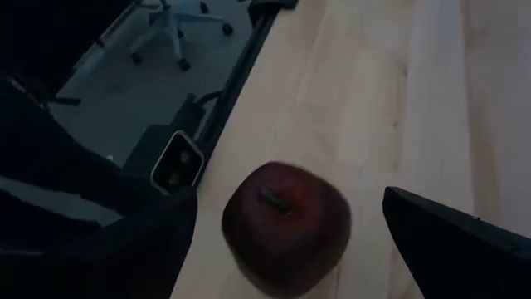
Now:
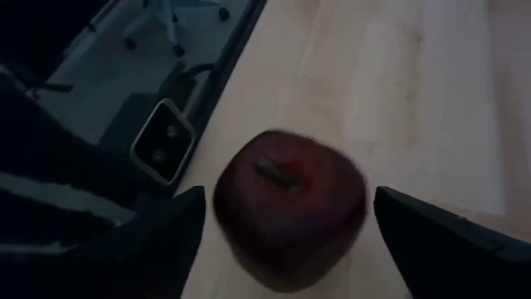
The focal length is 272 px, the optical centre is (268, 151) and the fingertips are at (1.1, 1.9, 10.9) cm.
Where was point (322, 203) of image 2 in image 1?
[312, 225]
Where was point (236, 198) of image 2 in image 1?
[242, 221]
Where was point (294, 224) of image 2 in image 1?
[289, 243]
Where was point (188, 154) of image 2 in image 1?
[198, 176]
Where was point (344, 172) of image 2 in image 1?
[330, 200]
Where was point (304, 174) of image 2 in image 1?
[297, 201]
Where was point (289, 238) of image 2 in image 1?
[284, 254]
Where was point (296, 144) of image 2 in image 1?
[292, 177]
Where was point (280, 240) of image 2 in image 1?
[278, 255]
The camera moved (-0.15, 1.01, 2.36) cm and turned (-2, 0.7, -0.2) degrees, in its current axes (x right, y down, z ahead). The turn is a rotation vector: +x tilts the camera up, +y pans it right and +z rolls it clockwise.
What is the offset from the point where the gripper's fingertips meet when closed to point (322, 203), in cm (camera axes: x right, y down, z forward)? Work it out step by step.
Match in image 1: (312, 225)
Lens distortion: small
Without the rotation = (312, 225) rotated by (2, -0.7, 0.2) degrees = (308, 215)
Shift in x = 308 − 322 = -14 px
Pixels from centre = 308 − 268 = 40 px
Depth = (focal length × move right − pixels from centre × move ahead) / shift = (272 × (-0.15) − 40 × 2.36) / (-14) = (-40.8 − 94.4) / (-14) = -135.2 / (-14) = 9.7 cm
Right of the camera = (x − centre x) × depth / focal length = (322 − 268) × 9.7 / 272 = 1.9 cm
Down from the camera = (y − centre y) × depth / focal length = (203 − 151) × 9.7 / 272 = 1.9 cm
Offset = (right, down, depth) − fingertips = (1.9, 1.9, 9.7) − (1.1, 1.9, 10.9) = (0.8, 0.0, -1.2) cm
Would closing now pinch that exact spot? yes
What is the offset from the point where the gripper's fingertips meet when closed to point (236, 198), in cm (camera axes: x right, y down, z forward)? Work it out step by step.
Match in image 1: (242, 221)
Lens distortion: small
Without the rotation = (242, 221) rotated by (2, -0.7, 0.2) degrees = (239, 211)
Shift in y = 211 − 198 = 13 px
Pixels from centre = 211 − 151 = 60 px
Depth = (focal length × move down − pixels from centre × move ahead) / shift = (272 × 1.01 − 60 × 2.36) / 13 = (274.72 − 141.6) / 13 = 133.12 / 13 = 10.2 cm
Right of the camera = (x − centre x) × depth / focal length = (236 − 268) × 10.2 / 272 = -1.2 cm
Down from the camera = (y − centre y) × depth / focal length = (198 − 151) × 10.2 / 272 = 1.8 cm
Offset = (right, down, depth) − fingertips = (-1.2, 1.8, 10.2) − (1.1, 1.9, 10.9) = (-2.3, -0.1, -0.7) cm
Would closing now pinch that exact spot? maybe
